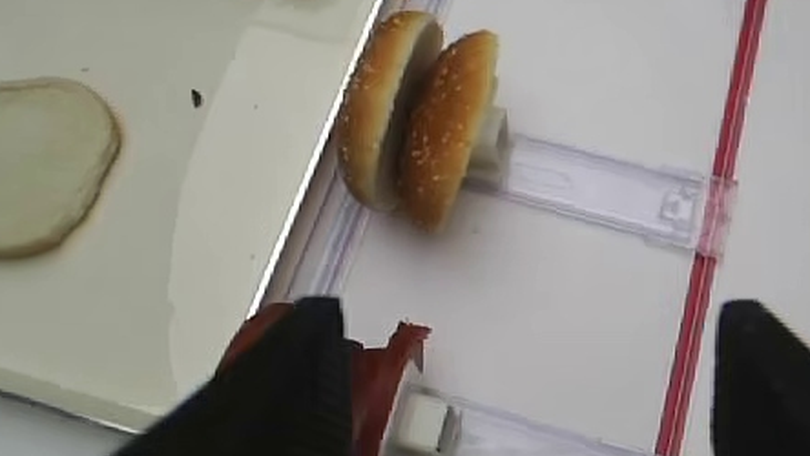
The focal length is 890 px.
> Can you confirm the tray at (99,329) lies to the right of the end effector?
no
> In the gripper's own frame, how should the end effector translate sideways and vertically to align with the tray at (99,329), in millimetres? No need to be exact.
190 millimetres left / 159 millimetres down
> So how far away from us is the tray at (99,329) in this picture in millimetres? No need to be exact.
approximately 398 millimetres
